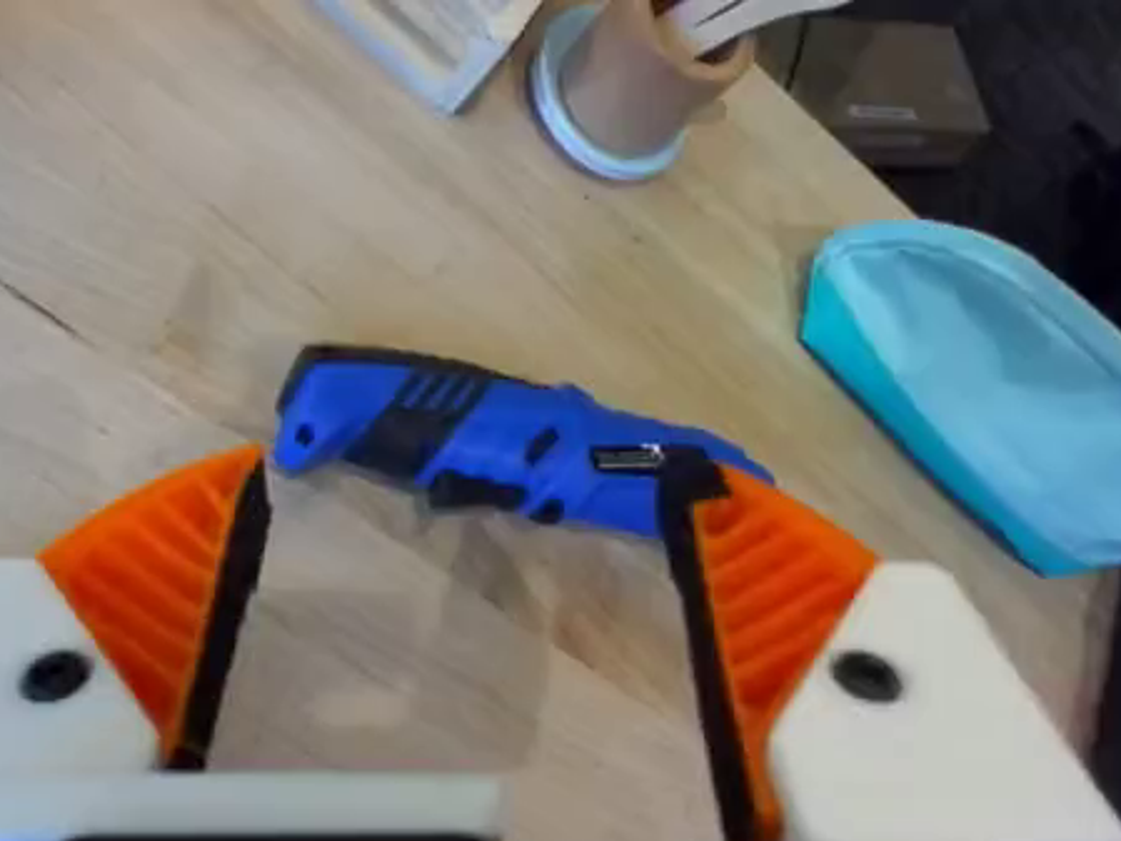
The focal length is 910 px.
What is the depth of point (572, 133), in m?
0.384
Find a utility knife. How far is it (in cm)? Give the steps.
Position in the image: (495, 450)
Opposite edges: (510, 511), (538, 384)
Span in pixels = sqrt((538 - 510)^2 + (511 - 384)^2) = 130 px
True span: about 4.4 cm
Depth = focal length * true span / span in pixels = 910 * 4.4 / 130 = 30.8 cm
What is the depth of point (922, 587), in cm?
13.2
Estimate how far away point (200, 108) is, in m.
0.330
